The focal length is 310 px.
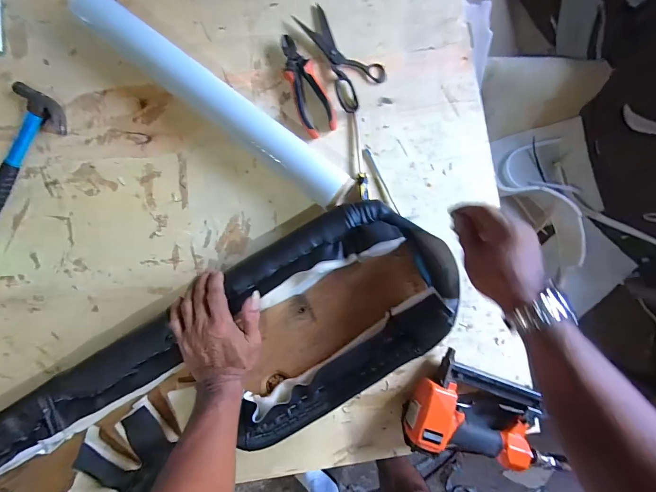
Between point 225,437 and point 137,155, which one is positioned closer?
point 225,437

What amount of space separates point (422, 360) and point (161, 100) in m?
0.625

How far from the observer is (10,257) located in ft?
1.729

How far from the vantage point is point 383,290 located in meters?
0.437

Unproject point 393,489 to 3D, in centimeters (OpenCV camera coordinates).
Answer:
(15.3, 57.3, 73.2)

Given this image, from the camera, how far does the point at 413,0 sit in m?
0.526

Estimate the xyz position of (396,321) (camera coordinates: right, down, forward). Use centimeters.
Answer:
(9.4, 10.3, 42.6)

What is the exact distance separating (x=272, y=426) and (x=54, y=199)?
520 mm

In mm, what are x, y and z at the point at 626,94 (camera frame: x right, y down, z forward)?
(883, -448, 921)

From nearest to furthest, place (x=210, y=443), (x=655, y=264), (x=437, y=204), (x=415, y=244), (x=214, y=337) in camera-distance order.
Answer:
(x=210, y=443) → (x=214, y=337) → (x=415, y=244) → (x=437, y=204) → (x=655, y=264)

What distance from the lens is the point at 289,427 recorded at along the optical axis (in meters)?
0.446

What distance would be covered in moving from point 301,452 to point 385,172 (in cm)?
50.5

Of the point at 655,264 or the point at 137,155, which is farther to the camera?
the point at 655,264

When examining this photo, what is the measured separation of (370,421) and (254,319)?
0.957ft

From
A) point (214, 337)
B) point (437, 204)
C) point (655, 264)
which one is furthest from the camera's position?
point (655, 264)

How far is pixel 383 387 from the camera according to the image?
1.765ft

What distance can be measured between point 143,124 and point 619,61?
1.260 m

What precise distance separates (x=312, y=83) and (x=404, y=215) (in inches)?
10.60

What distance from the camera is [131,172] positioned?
0.533m

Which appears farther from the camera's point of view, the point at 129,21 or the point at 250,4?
the point at 250,4

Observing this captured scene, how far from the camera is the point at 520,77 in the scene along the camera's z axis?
34.81 inches

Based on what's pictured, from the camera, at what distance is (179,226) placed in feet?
1.764

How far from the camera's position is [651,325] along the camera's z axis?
969 mm
